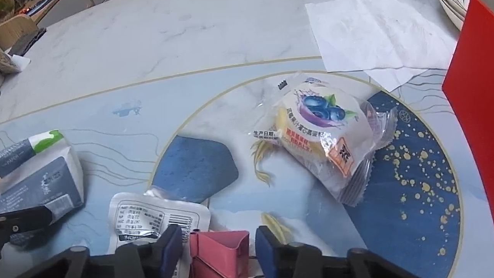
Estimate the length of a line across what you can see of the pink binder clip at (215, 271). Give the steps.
True size: about 2.8 cm
Edges: (190, 271), (248, 271)
Size in pixels = 248 - 190 = 58 px
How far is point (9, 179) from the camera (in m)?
0.21
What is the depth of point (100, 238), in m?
0.21
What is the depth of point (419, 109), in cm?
20.7
